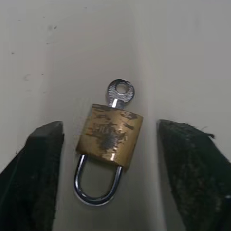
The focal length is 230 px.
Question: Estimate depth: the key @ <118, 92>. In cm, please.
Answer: It's about 10.8 centimeters away.

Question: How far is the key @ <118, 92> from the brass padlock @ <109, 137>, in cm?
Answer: ~2.5 centimeters

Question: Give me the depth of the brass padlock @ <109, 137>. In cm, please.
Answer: 9.3 centimeters, roughly.

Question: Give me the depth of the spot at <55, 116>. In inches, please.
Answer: Around 4.4 inches.

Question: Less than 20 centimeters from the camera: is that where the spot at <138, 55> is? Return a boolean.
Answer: True

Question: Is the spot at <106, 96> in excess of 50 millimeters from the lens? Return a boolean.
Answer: True

